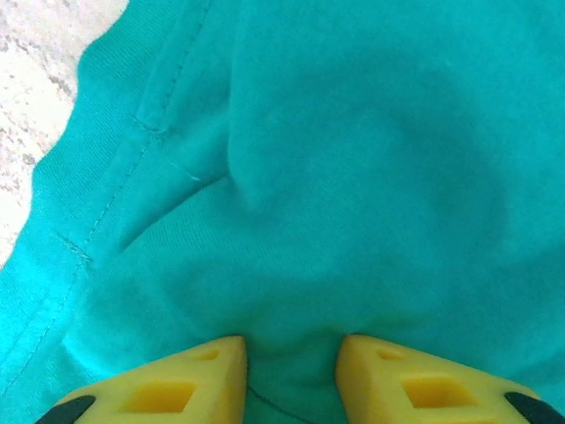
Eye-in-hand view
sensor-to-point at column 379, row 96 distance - 8.1 centimetres.
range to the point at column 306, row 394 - 9.6 centimetres.
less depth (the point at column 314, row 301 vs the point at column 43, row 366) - The point at column 314, row 301.
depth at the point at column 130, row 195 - 9.4 centimetres.
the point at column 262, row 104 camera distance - 8.2 centimetres.
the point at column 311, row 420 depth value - 9.7 centimetres.
